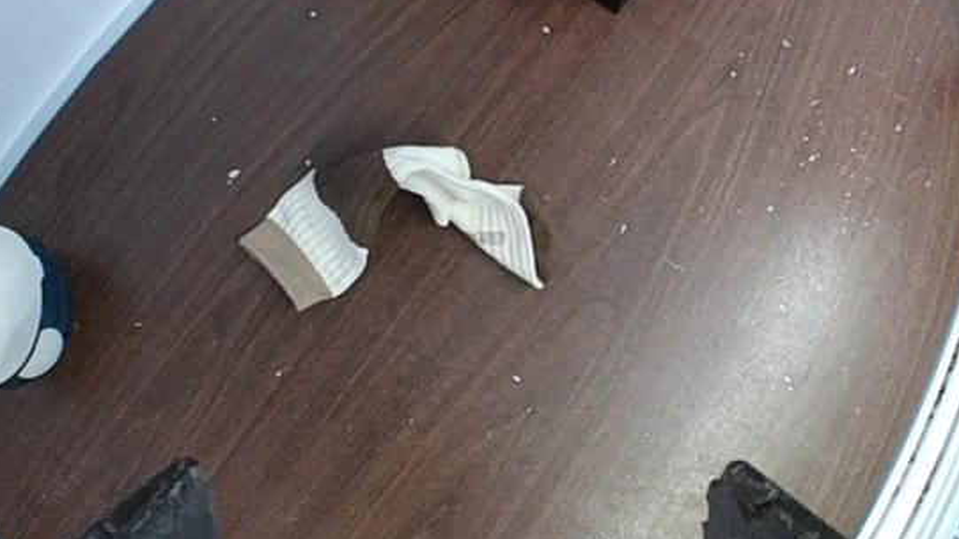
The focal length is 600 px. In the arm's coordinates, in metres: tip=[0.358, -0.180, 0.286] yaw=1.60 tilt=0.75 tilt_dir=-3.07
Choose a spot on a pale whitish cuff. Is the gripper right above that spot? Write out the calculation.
Pale whitish cuff: pixel (304, 217)
Going straight down, the gripper lands at: (474, 421)
Offset right in the picture ≈ -0.112 m
Offset up in the picture ≈ 0.128 m
Picture right, in the arm's axes = (cos(yaw), sin(yaw)) = (cos(1.60), sin(1.60)) = (-0.029, 1.000)
Picture up, in the arm's axes = (-sin(yaw), cos(yaw)) = (-1.000, -0.029)
Move = offset right × picture right + offset up × picture up = -0.112 × (-0.029, 1.000) + 0.128 × (-1.000, -0.029) = (-0.125, -0.116) m
Target = tip + move = (0.358, -0.180) + (-0.125, -0.116) = (0.233, -0.296) m
Distance to move = √((-0.125)² + (-0.116)²) = 0.171 m
Lined up (within 0.02 m)? 0.171 ≥ 0.02, so no
